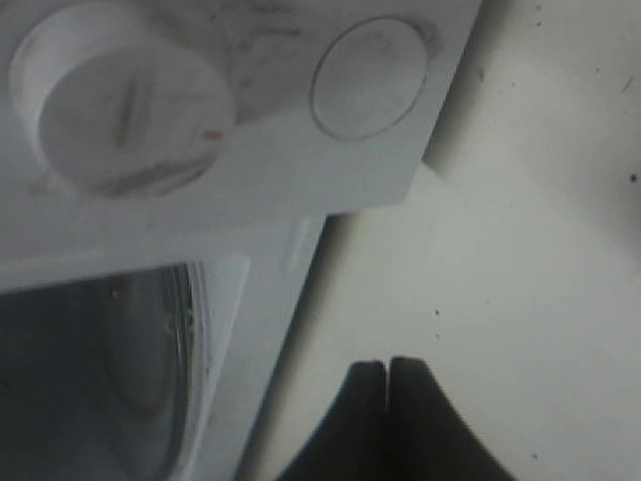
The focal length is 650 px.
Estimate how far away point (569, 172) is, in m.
0.179
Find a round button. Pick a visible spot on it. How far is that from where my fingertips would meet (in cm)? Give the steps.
Where the fingertips would meet: at (384, 408), depth ≈ 12.0 cm
Round button: at (373, 72), depth ≈ 16.3 cm
Ahead = object depth − fingertip depth = 16.3 − 12.0 = 4.3 cm
Right of the fingertips ≈ -0.3 cm
Down from the fingertips ≈ -7.3 cm
Total distance = √(ahead² + right² + down²) = √(4.3² + (-0.3)² + (-7.3)²) = 8.5 cm
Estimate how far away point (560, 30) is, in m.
0.173
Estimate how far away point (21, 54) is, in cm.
11.4
